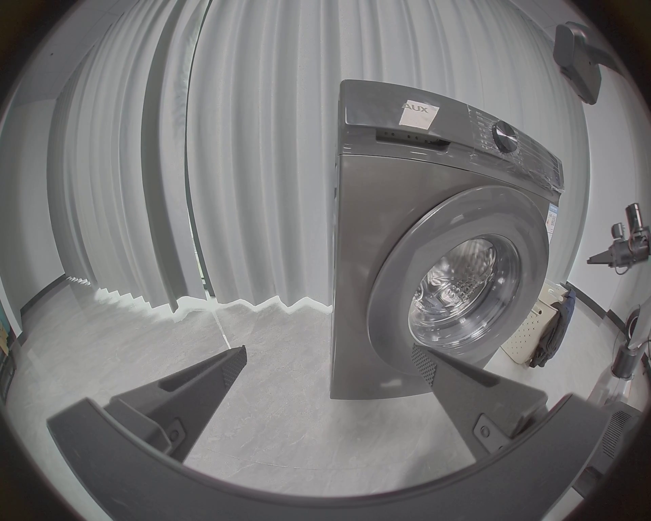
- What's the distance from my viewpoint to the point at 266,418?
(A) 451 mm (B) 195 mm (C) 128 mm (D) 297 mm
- A
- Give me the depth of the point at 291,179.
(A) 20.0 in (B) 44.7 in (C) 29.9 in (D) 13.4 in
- C
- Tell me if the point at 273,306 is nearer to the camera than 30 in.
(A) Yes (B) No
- B
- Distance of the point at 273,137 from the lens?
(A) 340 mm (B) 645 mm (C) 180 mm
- B
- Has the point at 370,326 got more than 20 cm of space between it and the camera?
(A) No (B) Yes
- B
